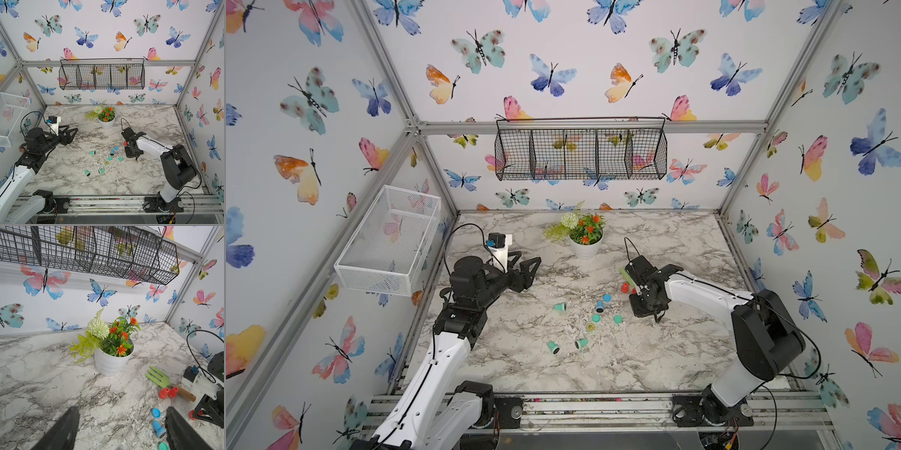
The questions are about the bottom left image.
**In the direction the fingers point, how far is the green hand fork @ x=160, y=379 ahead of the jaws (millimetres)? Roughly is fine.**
311 millimeters

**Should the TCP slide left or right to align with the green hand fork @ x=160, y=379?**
Right

